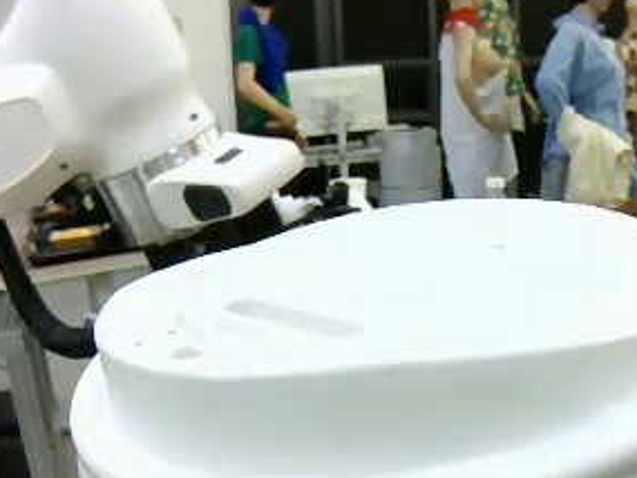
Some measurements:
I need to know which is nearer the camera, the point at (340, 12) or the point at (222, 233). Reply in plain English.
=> It's the point at (222, 233).
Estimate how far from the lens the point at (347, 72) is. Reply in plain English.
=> About 508 cm.
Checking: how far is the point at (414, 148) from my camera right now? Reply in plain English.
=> Close to 525 cm.
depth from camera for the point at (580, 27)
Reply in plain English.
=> 285 cm, roughly.
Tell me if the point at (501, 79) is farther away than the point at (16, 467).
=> yes
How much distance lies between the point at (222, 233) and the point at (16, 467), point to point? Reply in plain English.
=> About 202 cm.
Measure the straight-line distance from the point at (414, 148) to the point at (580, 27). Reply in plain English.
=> ~243 cm
